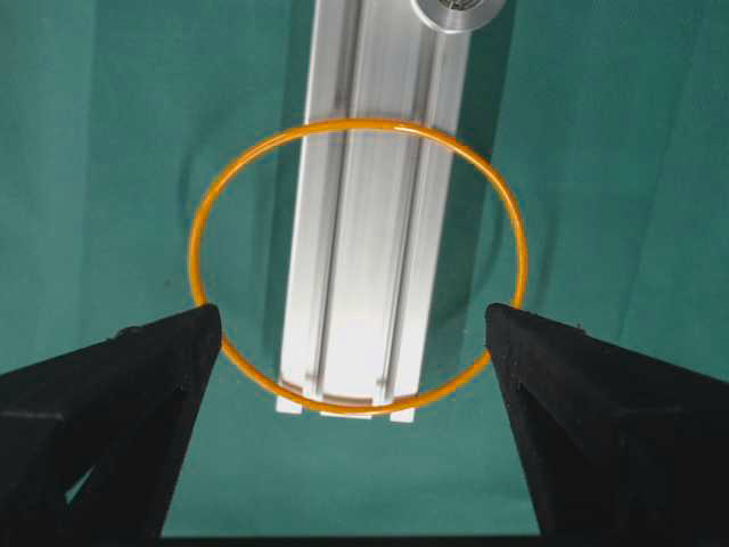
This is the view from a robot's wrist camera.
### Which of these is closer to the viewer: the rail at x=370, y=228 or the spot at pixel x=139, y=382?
spot at pixel x=139, y=382

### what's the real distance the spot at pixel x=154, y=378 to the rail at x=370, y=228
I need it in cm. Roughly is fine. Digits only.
19

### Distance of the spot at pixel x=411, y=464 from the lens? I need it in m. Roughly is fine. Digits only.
0.37

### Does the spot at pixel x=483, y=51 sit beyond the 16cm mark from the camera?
yes

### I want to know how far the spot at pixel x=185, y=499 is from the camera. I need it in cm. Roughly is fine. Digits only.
37

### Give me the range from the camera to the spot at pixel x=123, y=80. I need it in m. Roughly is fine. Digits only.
0.30

